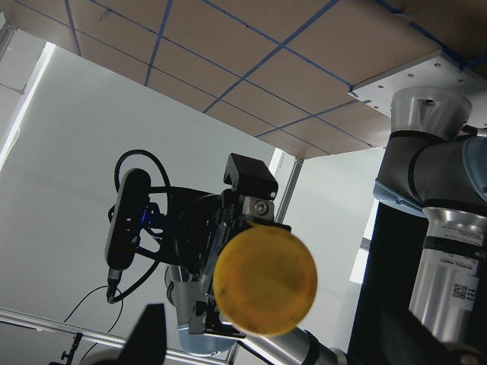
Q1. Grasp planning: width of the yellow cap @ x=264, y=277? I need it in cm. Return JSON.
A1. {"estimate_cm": 4.1}

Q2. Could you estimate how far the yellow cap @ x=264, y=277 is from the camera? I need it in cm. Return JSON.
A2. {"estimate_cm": 13.9}

